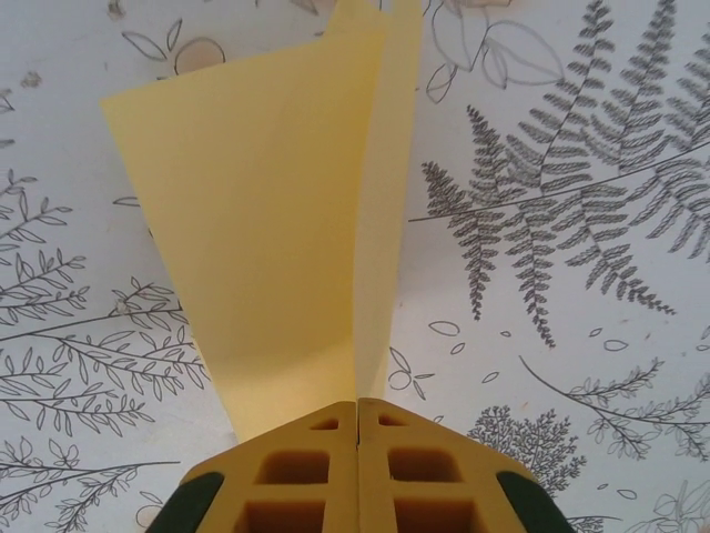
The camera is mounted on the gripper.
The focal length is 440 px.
The 3D distance between the folded yellow layers located at <277, 221> and the point at <195, 334> comes to 1.6 inches.
The nearer to the camera, of the point at <371, 44> and the point at <457, 239>, is the point at <371, 44>.
The segment joining the point at <457, 239> and the point at <284, 270> has a length of 2.0 inches.
The folded yellow layers located at <277, 221> appears at a camera distance of 4.5 inches.
The distance from the point at <371, 44> to the point at <0, 272> is 4.3 inches.
